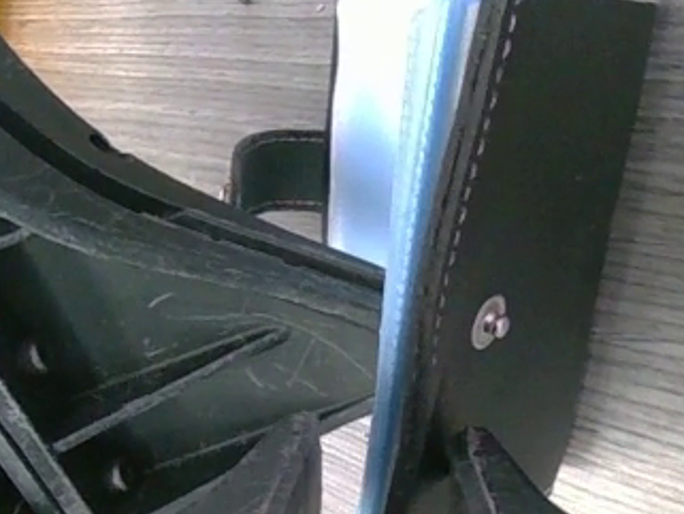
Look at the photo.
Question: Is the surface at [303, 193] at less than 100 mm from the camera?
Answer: No.

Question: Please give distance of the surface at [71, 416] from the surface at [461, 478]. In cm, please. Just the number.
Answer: 8.5

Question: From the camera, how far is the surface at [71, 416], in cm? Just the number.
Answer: 17.3

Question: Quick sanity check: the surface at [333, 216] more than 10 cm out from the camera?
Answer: Yes.

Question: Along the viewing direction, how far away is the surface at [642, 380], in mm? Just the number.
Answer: 185

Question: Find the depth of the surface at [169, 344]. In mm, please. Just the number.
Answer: 176

